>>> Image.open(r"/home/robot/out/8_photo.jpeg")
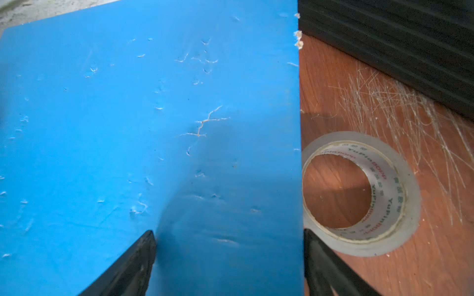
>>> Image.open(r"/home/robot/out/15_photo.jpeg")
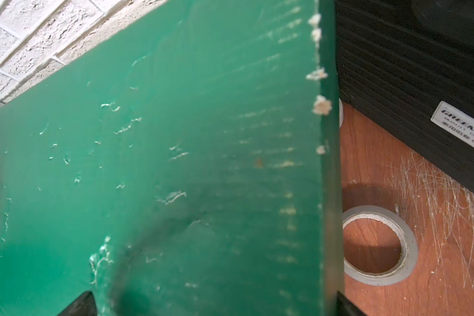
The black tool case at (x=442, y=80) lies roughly 256 millimetres from the fingertips.
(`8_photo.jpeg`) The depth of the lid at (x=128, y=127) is 117 millimetres.
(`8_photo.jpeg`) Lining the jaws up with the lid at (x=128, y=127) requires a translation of 73 millimetres to the left and 46 millimetres up.
